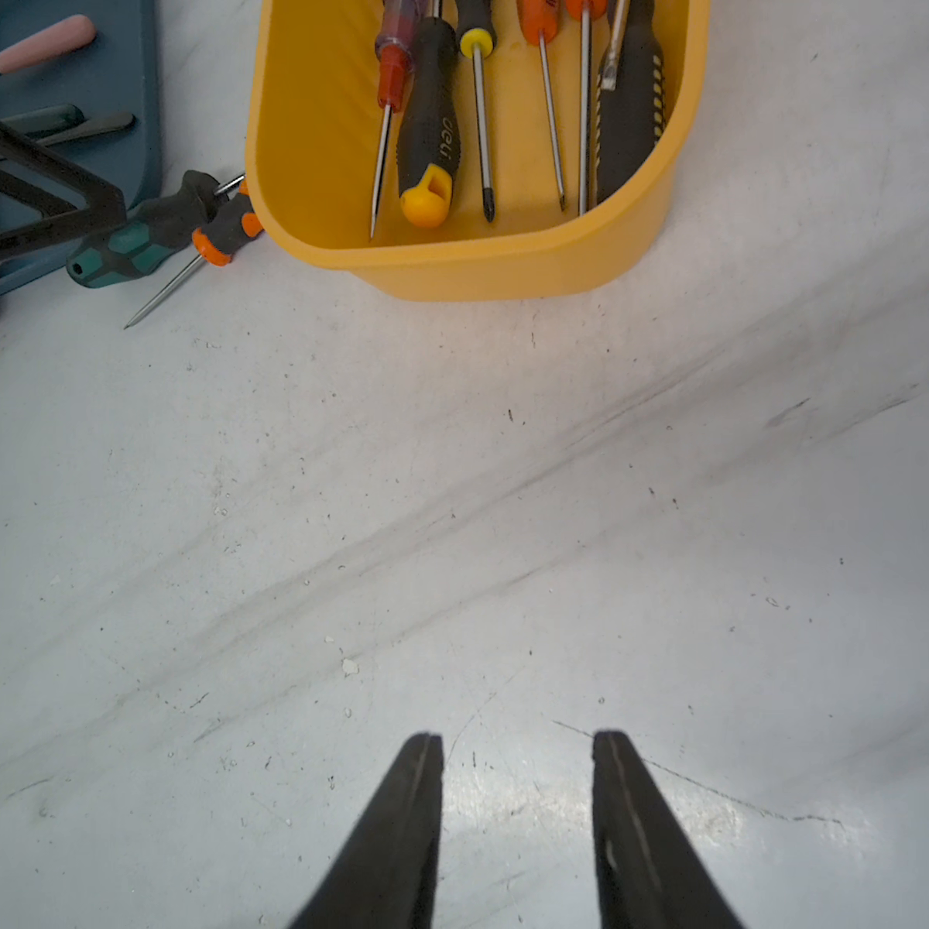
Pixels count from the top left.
Q: Splitting the image down the middle and listing items per half, on which half's list, left or right, does the blue tray at column 115, row 72 appear?
A. right B. left
A: B. left
Q: Pushing it away from the image centre, which direction does the green-and-black handle at column 138, row 241 go: right or left?
A. right B. left
A: B. left
